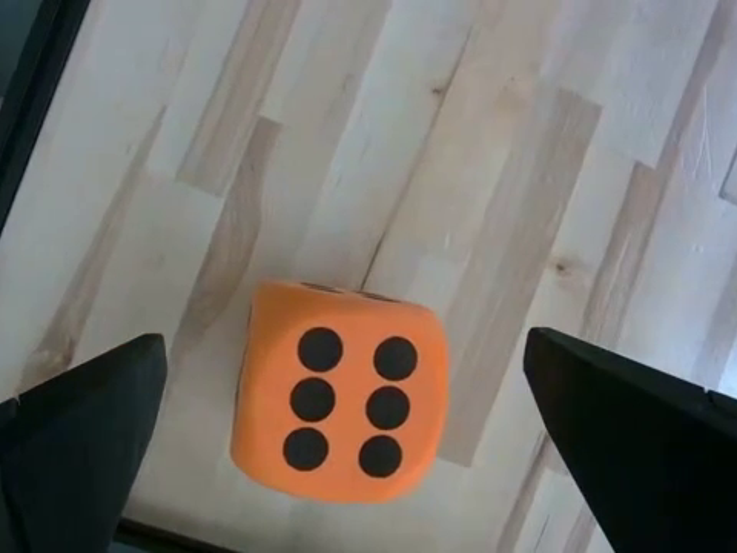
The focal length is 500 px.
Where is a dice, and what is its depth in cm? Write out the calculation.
Pixel: (346, 367)
Edges: (240, 380), (446, 413)
Apparent size = √((446 − 240)² + (413 − 380)²) = 209 px
True size ≈ 8.2 cm
Depth = focal length × true size / apparent size = 500 × 8.2 / 209 = 19.6 cm
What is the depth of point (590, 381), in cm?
8.6
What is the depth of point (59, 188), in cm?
25.0
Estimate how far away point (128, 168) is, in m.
0.25
